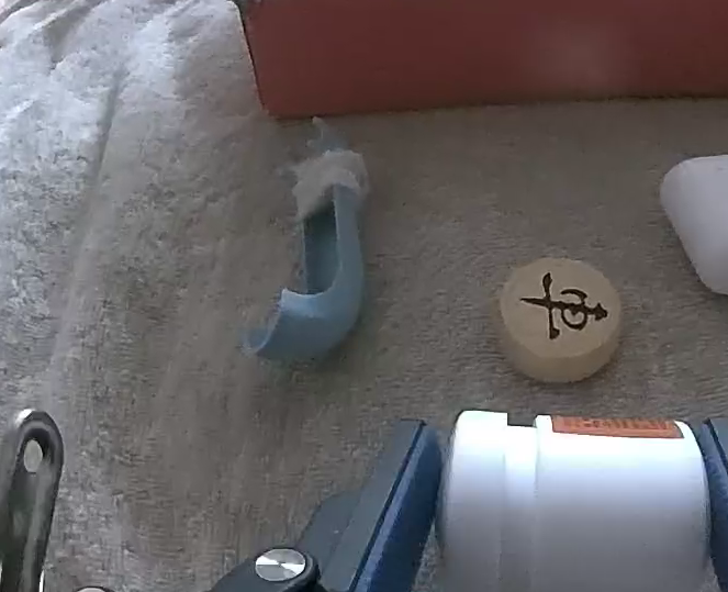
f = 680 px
**Question:** Give the depth of pixel x=88, y=282 relative to the camera.
**Answer:** About 18.7 centimetres

**Question:** So which is further, pixel x=134, y=34 or pixel x=33, y=321?
**Answer:** Pixel x=134, y=34

**Question:** If I drew a straight line from pixel x=88, y=282 to pixel x=563, y=517, how long would it be?
**Answer:** About 14.9 centimetres

